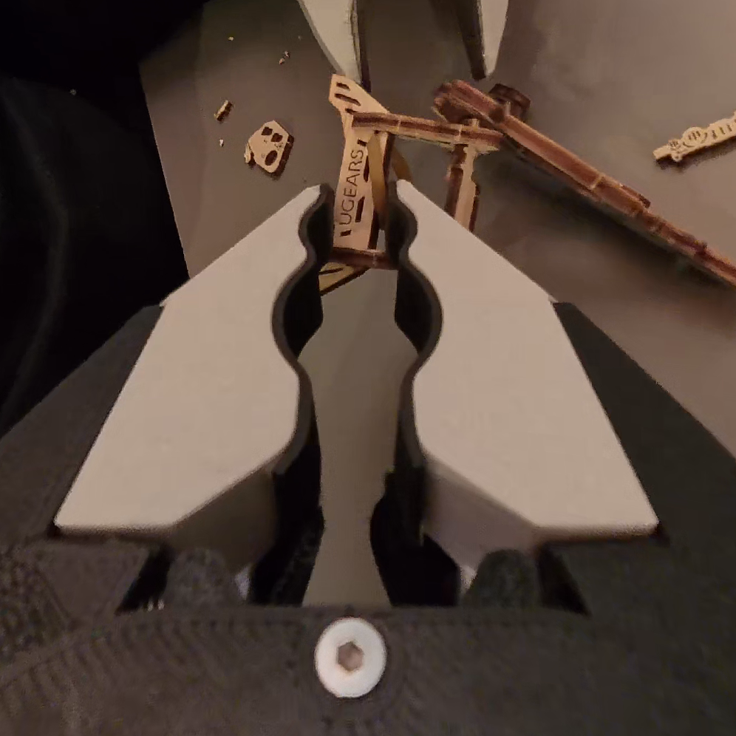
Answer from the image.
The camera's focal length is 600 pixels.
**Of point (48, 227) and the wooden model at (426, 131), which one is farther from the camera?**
Point (48, 227)

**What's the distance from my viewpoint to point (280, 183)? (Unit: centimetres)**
Roughly 25.2 centimetres

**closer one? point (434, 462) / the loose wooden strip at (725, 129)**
Point (434, 462)

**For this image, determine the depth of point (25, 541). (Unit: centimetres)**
Roughly 6.6 centimetres

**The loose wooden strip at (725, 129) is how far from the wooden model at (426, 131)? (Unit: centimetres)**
Roughly 7.6 centimetres

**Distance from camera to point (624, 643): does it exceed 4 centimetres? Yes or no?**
Yes

